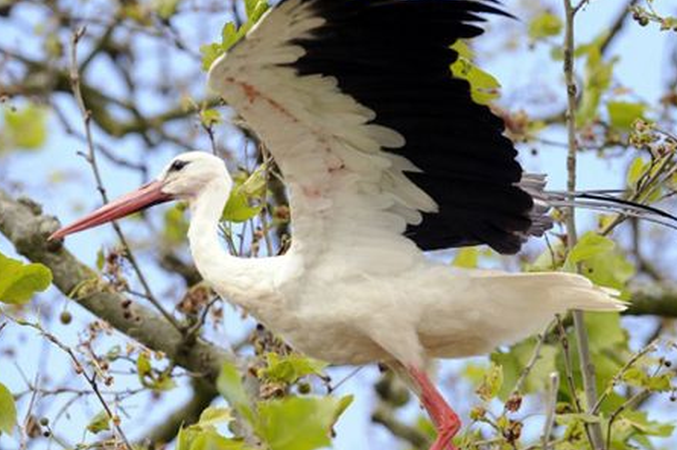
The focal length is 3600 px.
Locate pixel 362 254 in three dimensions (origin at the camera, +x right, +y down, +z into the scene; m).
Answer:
(0.09, 0.11, 13.43)

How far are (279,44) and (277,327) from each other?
1772 millimetres

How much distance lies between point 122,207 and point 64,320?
0.53 metres

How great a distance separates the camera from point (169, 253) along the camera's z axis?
2060 cm

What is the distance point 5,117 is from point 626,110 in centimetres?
909

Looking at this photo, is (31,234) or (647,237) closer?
(31,234)

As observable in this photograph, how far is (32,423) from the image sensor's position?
14130 mm

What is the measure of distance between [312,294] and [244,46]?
5.19 ft

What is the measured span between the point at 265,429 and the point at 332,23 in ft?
11.0

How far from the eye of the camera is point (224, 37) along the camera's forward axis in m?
13.3

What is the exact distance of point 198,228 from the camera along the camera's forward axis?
14.0 meters

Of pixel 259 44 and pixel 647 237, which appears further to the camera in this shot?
pixel 647 237

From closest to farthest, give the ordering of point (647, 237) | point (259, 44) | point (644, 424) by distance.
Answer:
point (259, 44) < point (644, 424) < point (647, 237)

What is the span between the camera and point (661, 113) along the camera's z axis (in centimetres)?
1821

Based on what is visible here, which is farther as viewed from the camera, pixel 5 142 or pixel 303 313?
pixel 5 142

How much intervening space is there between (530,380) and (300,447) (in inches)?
277

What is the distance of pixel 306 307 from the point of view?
43.7ft

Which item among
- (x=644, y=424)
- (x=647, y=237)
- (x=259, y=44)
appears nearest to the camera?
(x=259, y=44)

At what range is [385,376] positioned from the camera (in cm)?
2101

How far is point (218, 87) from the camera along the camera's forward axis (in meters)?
12.3

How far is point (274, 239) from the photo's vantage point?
17331mm

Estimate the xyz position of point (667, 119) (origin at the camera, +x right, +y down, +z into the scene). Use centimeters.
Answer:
(169, -54, 1854)

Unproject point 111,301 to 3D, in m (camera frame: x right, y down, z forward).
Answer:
(-1.05, 0.36, 16.72)
